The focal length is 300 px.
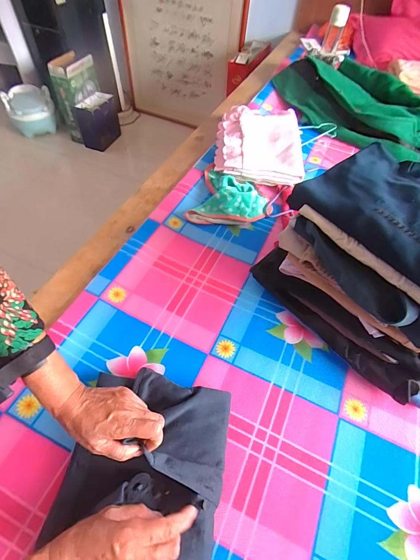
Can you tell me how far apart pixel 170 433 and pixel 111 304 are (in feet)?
0.896

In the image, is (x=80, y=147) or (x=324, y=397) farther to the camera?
(x=80, y=147)

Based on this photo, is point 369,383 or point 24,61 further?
point 24,61

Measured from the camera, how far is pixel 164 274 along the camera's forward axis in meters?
0.659

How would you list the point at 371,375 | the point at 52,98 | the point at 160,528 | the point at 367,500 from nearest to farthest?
the point at 160,528 < the point at 367,500 < the point at 371,375 < the point at 52,98

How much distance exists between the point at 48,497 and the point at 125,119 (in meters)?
2.362

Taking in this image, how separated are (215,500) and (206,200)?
64.6 centimetres

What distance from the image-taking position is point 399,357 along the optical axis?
0.494m

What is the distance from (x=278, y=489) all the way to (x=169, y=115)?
2.514 metres

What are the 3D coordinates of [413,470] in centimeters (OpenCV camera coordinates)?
(32.1, 30.1, 47.0)

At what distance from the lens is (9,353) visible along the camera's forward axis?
1.140 feet

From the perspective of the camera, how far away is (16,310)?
35.2 cm

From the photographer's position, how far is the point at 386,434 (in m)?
0.499

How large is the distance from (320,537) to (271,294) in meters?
0.400

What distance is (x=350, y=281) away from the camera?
432mm

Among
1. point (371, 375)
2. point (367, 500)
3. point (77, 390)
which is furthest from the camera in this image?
point (371, 375)

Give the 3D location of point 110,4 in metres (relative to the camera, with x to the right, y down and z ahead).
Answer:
(-0.652, -1.815, 1.957)

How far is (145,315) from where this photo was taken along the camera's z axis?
0.600 m

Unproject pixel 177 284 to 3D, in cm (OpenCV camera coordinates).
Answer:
(-7.1, 0.9, 64.9)

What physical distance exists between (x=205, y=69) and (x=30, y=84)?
1251 mm

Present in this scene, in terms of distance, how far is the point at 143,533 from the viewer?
32.4 cm

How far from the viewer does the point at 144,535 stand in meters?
0.323

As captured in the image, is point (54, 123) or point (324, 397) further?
point (54, 123)
